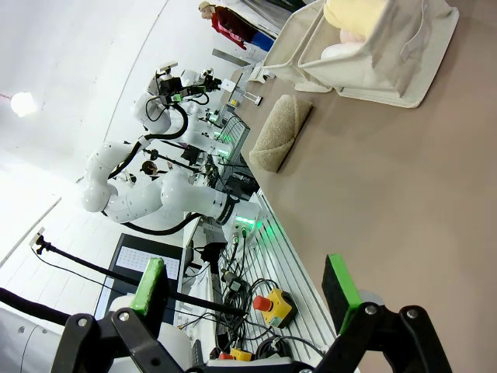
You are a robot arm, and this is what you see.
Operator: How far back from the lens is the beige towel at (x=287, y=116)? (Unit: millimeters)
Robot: 696mm
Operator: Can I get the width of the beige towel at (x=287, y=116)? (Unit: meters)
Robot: 0.087m
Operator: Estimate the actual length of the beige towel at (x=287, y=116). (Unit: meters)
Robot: 0.204m
